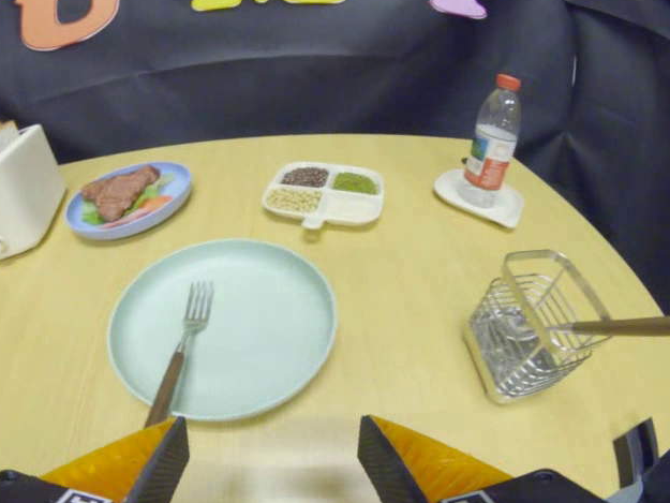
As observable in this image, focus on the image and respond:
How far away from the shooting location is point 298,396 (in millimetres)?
243

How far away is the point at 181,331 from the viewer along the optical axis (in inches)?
11.00

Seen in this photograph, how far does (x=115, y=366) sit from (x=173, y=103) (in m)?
0.738

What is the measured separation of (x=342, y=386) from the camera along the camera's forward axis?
10.01 inches

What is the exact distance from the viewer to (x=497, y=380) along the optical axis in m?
0.235

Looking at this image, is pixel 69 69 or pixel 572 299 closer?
pixel 572 299

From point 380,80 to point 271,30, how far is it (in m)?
0.302

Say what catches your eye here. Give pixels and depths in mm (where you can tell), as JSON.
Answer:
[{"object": "water bottle", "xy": [491, 144]}, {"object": "spoon", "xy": [619, 326]}, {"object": "wire cutlery holder", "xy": [533, 331]}, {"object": "fork", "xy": [182, 348], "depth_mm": 248}, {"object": "white toaster", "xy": [1, 192], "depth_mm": 275}, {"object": "pale green plate", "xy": [276, 310], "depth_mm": 311}]

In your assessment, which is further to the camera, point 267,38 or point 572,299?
point 267,38

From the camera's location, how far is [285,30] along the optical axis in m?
0.643

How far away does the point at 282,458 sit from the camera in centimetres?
19.8

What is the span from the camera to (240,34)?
24.65 inches

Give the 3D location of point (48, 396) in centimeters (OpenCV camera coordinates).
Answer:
(-25.0, 14.6, 19.9)

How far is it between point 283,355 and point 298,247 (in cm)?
16.6

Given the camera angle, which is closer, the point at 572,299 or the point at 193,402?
the point at 193,402

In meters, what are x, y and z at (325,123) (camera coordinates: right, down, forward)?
(-0.015, -0.373, 0.825)

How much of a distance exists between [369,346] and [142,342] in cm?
20.3

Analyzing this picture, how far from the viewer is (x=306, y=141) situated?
2.274 feet
